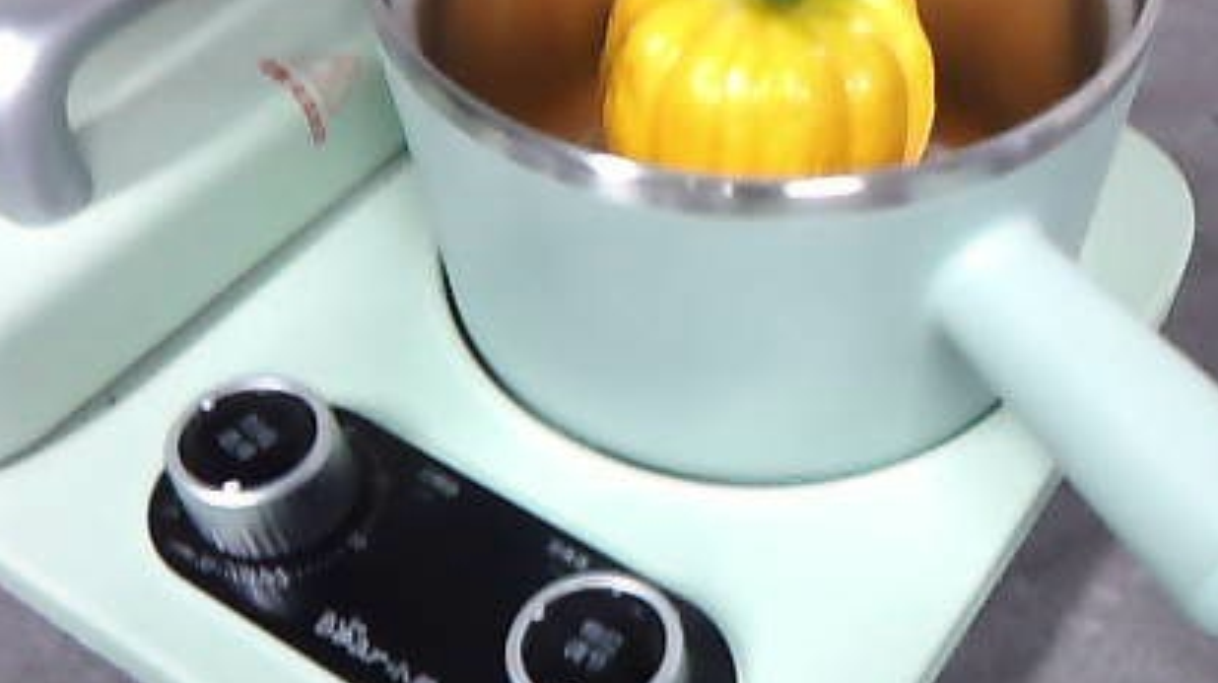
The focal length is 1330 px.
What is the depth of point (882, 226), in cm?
23.2
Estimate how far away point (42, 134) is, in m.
0.27
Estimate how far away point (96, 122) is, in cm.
29.2
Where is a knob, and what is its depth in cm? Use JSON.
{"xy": [261, 468], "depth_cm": 26.4}
